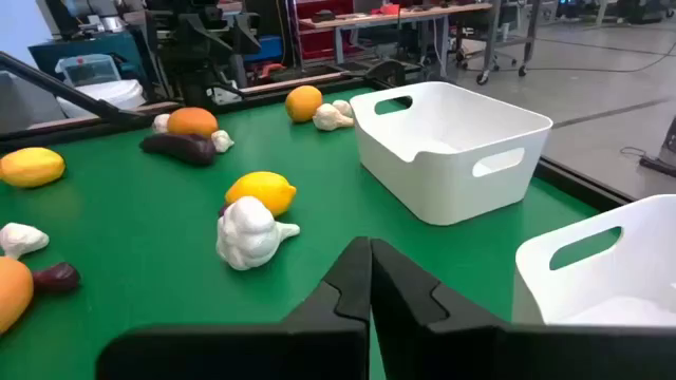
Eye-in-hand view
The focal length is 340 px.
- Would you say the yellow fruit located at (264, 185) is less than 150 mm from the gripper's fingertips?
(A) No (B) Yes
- (A)
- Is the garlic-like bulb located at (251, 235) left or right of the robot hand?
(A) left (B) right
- (A)
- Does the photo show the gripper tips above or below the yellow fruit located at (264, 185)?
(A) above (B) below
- (B)
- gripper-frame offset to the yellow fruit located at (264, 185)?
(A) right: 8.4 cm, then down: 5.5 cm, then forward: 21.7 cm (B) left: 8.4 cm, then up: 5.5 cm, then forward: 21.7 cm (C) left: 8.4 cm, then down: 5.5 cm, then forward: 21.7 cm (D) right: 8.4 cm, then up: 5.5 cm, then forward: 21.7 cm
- (C)
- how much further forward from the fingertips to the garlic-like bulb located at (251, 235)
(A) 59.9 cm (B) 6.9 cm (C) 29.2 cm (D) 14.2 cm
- (D)
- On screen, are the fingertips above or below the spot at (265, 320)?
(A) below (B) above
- (B)
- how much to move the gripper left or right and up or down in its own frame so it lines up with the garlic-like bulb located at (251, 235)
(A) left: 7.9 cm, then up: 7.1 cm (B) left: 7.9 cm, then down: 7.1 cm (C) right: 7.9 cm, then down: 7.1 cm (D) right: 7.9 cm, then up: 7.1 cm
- (B)
